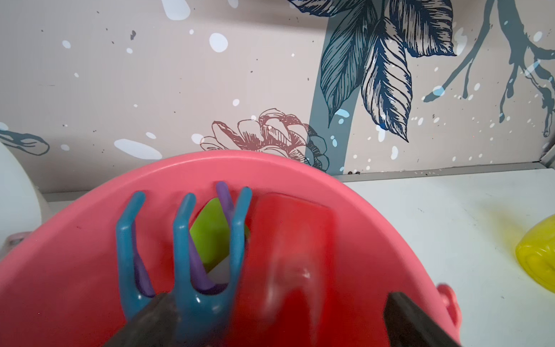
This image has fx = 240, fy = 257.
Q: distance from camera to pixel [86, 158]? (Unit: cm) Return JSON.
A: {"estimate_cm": 37.2}
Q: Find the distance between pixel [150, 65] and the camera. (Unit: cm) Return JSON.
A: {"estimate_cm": 31.8}
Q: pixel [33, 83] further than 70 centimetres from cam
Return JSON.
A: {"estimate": false}
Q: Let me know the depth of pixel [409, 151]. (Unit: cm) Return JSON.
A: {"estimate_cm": 51.2}
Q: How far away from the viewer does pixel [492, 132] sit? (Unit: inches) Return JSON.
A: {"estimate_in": 21.4}
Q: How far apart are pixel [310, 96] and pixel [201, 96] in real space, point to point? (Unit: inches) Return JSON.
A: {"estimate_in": 6.9}
